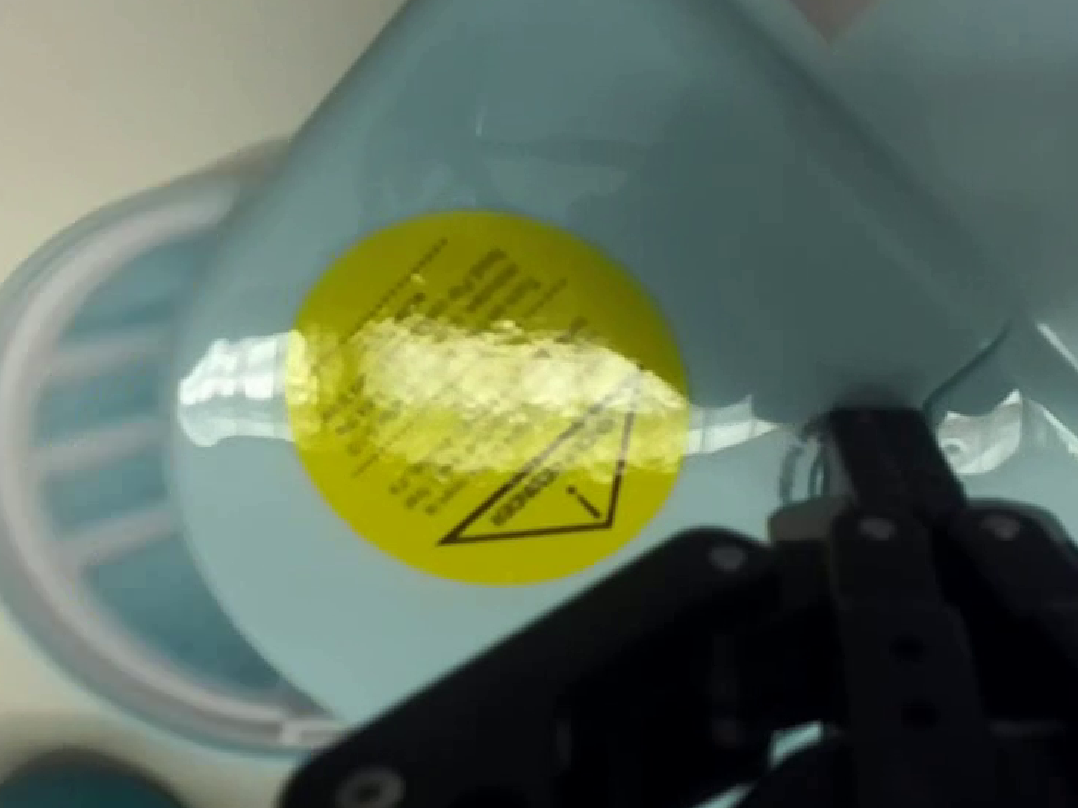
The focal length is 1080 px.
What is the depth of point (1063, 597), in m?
0.108
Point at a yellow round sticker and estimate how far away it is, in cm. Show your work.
Location: (488, 400)
Opposite edges: (311, 293), (663, 504)
Size in the image = sqrt((663 - 311)^2 + (504 - 293)^2) = 410 px
True size ≈ 6.5 cm
Distance = focal length * true size / size in the image = 1080 * 6.5 / 410 = 17.1 cm
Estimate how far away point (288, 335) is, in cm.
17.0
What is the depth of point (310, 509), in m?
0.181
